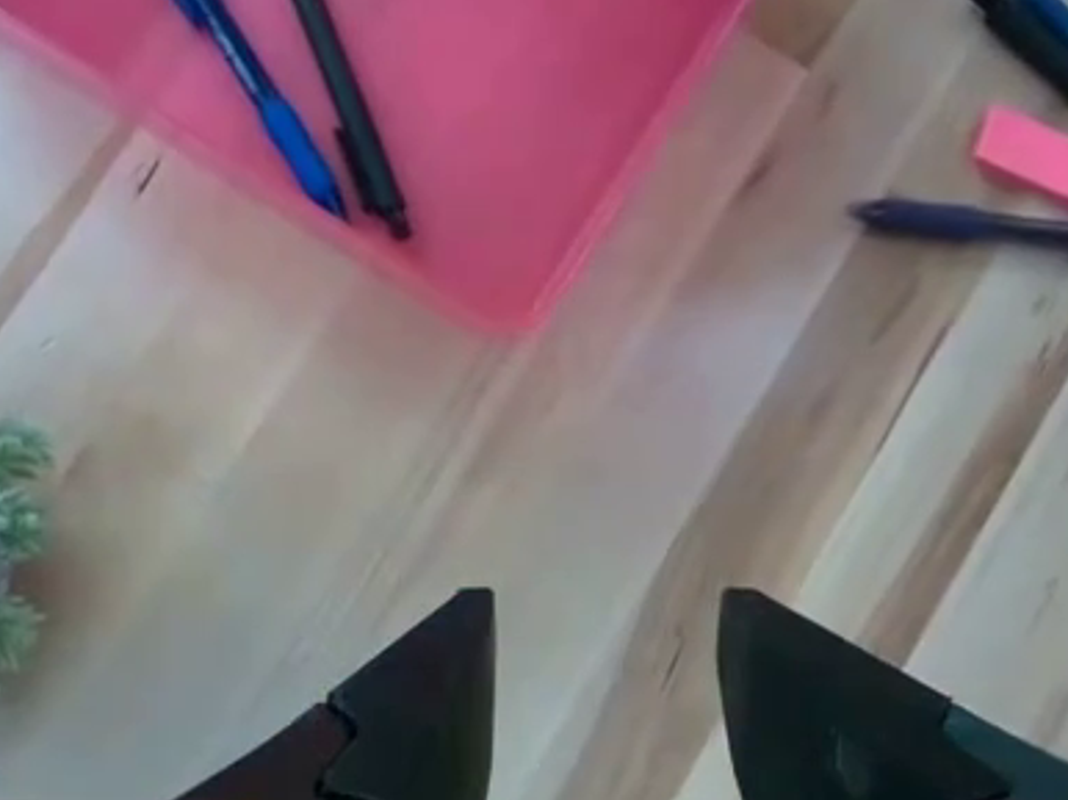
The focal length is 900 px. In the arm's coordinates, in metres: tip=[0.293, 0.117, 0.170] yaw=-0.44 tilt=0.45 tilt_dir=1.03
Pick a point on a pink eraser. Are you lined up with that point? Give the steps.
Pink eraser: pixel (1044, 161)
Spot straight below the gripper: (547, 592)
Error right in the image ≈ 0.174 m
Error up in the image ≈ 0.147 m
Image right, in the arm's axes = (cos(yaw), sin(yaw)) = (cos(-0.44), sin(-0.44)) = (0.905, -0.426)
Image up, in the arm's axes = (-sin(yaw), cos(yaw)) = (0.426, 0.905)
Move = error right × image right + error up × image up = 0.174 × (0.905, -0.426) + 0.147 × (0.426, 0.905) = (0.220, 0.059) m
New position = tip + move = (0.293, 0.117) + (0.220, 0.059) = (0.513, 0.176) m
Length of the move = √(0.220² + 0.059²) = 0.228 m
Lined up (within 0.02 m)? 0.228 ≥ 0.02, so no
